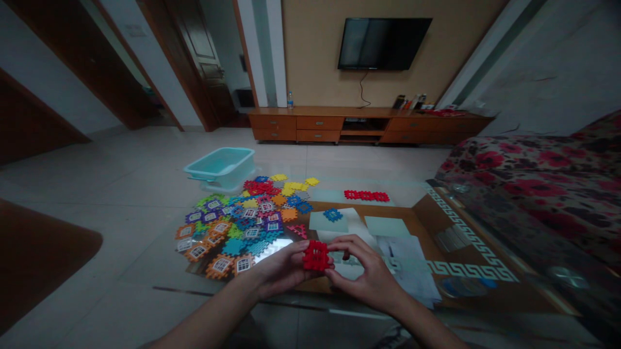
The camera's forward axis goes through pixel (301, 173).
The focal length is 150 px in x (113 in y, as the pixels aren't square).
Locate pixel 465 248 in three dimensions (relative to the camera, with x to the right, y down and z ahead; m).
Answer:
(0.674, 0.409, 0.617)

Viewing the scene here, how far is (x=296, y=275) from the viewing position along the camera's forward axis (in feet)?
0.886

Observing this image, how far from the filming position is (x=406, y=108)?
1.833 m

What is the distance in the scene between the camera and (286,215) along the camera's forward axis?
494 millimetres

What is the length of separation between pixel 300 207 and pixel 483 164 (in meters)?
1.114

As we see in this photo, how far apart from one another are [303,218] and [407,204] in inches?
36.78

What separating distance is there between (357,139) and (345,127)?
26.0 cm

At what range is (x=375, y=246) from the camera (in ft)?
1.938

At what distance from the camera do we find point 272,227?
45.6cm

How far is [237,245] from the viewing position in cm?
41.0

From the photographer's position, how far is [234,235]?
44.0 centimetres

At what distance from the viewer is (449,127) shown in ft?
5.117

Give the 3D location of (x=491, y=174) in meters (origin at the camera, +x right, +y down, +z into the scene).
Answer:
(1.035, 0.004, 0.818)

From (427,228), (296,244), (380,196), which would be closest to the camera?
(296,244)

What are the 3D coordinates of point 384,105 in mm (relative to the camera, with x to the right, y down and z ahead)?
(1006, -1107, 1828)

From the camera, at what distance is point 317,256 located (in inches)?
10.00

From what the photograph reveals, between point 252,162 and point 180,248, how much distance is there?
17.44 inches

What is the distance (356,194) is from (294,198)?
9.60 inches

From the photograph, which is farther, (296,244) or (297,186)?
(297,186)

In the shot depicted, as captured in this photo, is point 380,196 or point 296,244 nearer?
point 296,244

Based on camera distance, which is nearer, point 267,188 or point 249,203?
point 249,203

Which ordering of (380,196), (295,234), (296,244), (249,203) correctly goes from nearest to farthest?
(296,244) → (295,234) → (249,203) → (380,196)

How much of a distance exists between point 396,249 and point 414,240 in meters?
0.114
